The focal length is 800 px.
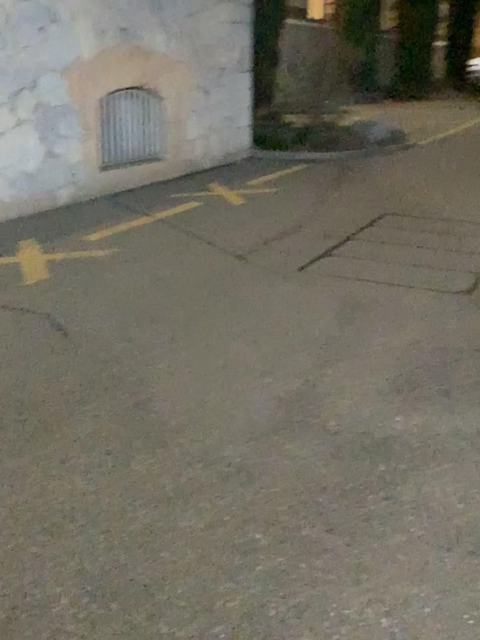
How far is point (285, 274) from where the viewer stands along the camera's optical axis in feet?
16.3

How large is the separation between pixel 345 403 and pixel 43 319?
1764 millimetres

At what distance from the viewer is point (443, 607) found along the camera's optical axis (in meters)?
2.28

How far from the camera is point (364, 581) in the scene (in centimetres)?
239

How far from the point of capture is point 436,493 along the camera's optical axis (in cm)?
283

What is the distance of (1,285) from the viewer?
484 centimetres

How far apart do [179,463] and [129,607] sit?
0.77 metres

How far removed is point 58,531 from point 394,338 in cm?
213

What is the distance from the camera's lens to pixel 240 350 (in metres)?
4.00

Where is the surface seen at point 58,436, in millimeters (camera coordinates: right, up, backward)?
(-705, -451, -3195)

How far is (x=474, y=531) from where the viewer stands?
2.62 metres

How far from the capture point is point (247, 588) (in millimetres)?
2360

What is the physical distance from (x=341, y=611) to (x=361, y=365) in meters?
1.72

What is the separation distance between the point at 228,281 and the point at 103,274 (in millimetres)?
778

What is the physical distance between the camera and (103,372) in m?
3.75

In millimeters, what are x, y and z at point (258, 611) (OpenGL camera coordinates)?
(53, -791, -2272)

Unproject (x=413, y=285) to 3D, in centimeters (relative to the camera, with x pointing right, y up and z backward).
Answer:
(105, 21, -481)
